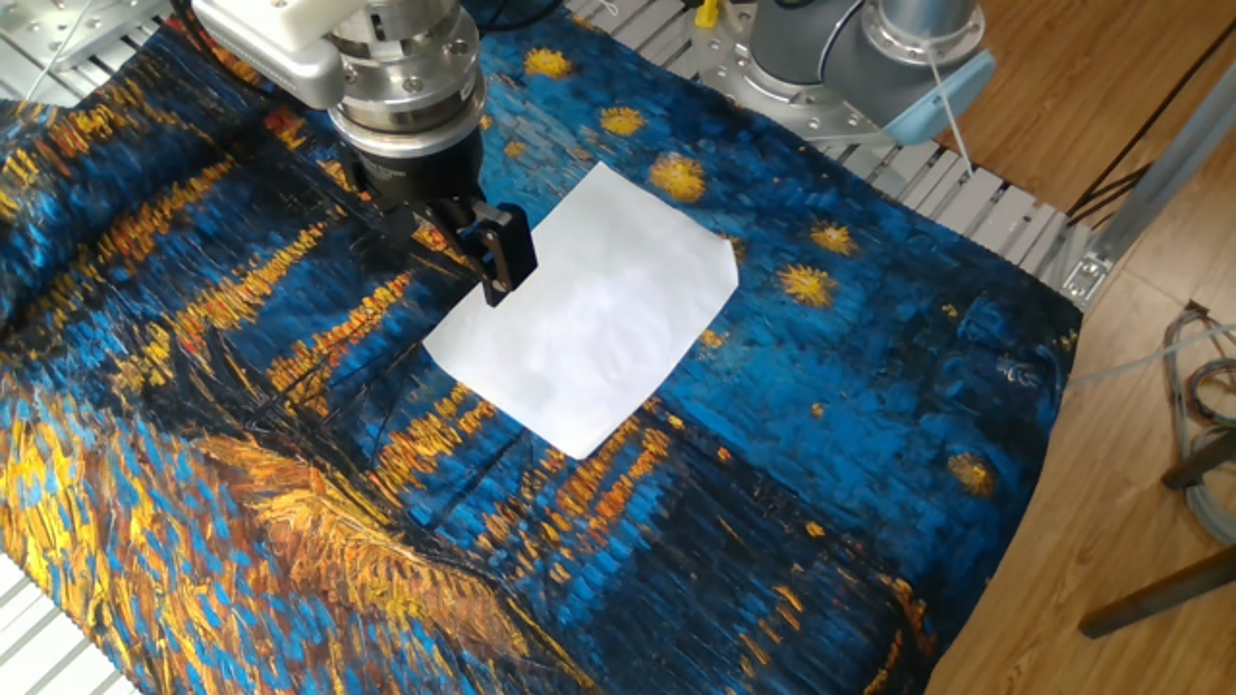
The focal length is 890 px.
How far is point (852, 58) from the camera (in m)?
0.89
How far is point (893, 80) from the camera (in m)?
0.86
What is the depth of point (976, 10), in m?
0.79
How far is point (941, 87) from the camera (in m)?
0.85
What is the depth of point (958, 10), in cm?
78.0
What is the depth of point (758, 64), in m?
1.01
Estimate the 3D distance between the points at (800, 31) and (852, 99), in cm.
8.9
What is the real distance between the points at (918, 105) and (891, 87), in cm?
3.1
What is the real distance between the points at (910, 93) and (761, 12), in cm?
19.7
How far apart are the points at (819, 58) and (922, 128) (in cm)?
13.2
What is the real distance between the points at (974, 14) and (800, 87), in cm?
23.4
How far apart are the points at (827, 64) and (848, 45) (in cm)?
3.2
